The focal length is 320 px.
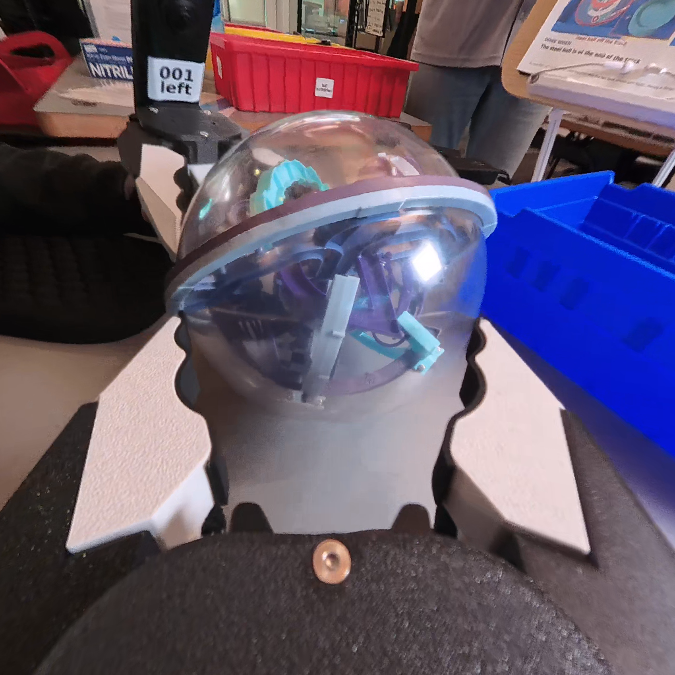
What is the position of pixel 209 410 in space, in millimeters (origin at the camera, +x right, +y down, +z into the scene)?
(-81, 47, 202)

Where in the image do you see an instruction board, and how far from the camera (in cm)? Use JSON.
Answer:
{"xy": [620, 26], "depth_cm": 34.7}

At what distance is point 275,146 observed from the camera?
115mm

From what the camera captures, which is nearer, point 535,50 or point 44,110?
point 535,50

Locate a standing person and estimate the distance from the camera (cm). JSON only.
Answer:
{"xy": [468, 18], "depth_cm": 73.6}

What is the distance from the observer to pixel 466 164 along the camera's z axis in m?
0.60

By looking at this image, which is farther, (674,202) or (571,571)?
(674,202)

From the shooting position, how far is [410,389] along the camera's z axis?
13.4 cm

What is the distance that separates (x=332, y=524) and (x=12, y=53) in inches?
59.75

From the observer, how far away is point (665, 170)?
358 millimetres

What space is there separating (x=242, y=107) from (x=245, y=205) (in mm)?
682

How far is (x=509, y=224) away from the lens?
0.828ft

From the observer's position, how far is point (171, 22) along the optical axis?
0.20m

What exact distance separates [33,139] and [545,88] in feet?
3.16

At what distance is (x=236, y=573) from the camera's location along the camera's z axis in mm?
48

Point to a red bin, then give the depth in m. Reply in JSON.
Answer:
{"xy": [302, 75], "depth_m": 0.631}

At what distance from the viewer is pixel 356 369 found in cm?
11.8

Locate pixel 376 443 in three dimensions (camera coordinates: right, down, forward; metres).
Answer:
(0.024, 0.066, 0.199)

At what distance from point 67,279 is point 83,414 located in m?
0.23

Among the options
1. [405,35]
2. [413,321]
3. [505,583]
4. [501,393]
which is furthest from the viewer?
[405,35]
